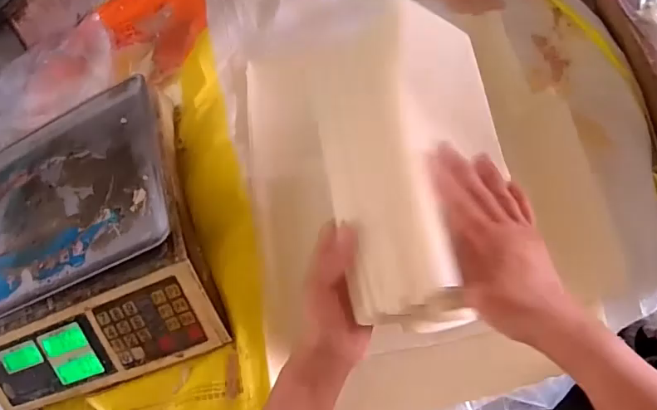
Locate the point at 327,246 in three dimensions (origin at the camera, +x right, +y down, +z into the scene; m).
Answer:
(-0.001, 0.032, 0.394)

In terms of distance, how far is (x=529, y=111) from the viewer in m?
0.53

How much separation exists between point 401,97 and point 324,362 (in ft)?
0.69

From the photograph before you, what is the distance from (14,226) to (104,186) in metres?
0.14

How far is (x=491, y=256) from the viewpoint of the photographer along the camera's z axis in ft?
1.03

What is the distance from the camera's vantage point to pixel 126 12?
806 millimetres

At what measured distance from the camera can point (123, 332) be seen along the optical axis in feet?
1.61

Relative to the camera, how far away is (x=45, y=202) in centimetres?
52.9

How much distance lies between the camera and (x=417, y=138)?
0.36 metres

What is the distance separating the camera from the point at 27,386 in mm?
498

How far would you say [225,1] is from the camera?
0.71m

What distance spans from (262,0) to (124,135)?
28.8 centimetres

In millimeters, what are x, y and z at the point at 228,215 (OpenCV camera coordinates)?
(-112, 12, 566)

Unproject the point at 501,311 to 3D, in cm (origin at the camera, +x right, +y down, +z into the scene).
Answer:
(10.7, 6.8, 30.4)

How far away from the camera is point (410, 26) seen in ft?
1.29
